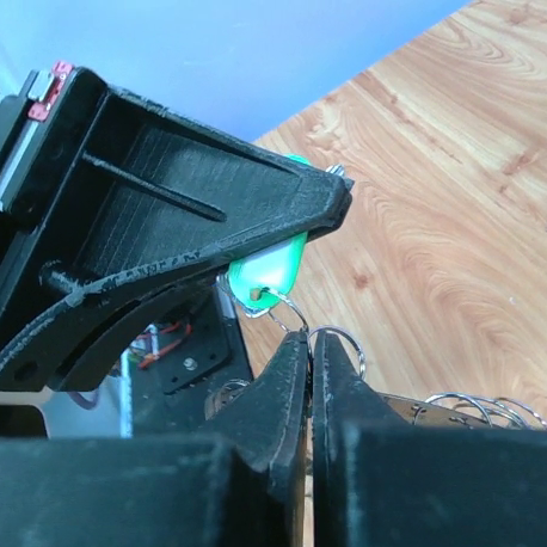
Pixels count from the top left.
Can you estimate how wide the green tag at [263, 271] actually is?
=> Approximately 1.5cm.
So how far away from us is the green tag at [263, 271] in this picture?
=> Approximately 15.4cm.
